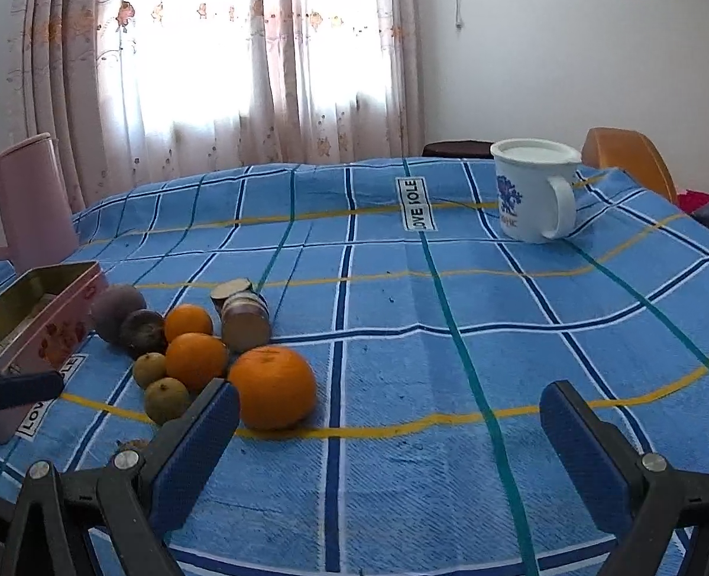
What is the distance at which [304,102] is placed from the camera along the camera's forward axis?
5.099 feet

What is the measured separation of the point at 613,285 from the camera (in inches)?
9.54

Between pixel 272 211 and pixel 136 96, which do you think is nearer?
pixel 272 211

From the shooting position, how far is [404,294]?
27.6cm

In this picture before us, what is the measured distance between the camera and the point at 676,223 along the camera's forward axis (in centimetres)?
23.3

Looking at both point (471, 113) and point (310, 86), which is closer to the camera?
point (310, 86)

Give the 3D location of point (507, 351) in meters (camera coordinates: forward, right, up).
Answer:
(0.205, 0.092, -0.039)

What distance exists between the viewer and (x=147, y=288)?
329 mm

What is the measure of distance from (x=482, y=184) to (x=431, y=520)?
398 mm

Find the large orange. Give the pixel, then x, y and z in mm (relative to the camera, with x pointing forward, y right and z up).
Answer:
(273, 388), at (166, -39, -48)

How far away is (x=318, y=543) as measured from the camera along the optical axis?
0.12 metres

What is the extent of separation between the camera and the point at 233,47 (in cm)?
118.7

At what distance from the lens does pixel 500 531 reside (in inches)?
4.37

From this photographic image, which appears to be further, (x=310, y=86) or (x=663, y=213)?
(x=310, y=86)

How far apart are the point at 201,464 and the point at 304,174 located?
0.43m

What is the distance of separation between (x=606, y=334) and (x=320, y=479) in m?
0.20

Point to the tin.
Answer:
(25, 311)

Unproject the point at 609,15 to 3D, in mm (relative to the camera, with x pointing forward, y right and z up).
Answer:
(1321, 1519, 1683)

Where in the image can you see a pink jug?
[22,202]

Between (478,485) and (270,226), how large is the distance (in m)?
0.38
